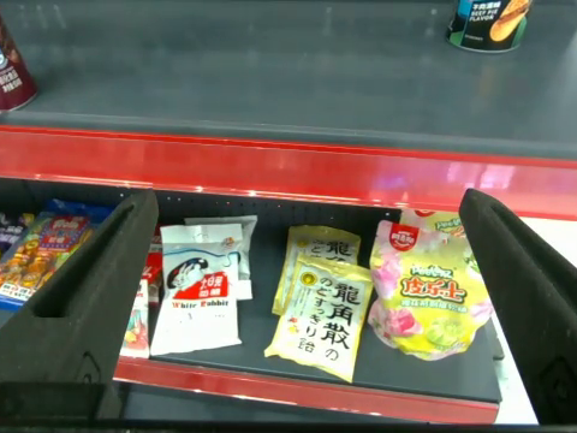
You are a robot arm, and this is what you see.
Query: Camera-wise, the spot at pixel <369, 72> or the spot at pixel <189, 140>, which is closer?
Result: Looks like the spot at pixel <189, 140>.
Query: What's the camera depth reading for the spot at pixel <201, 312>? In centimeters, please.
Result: That's 62.1 cm.
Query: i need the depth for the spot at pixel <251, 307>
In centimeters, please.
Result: I'd estimate 65.5 cm.
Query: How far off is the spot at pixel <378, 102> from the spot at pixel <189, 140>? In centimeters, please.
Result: Around 14.0 cm, point to point.
